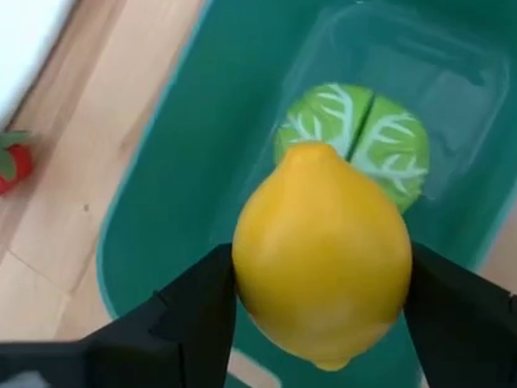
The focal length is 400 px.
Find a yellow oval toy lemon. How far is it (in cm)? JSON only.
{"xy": [322, 261], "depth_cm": 8.1}
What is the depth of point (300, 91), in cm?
17.0
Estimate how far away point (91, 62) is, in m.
0.201
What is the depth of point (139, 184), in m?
0.124
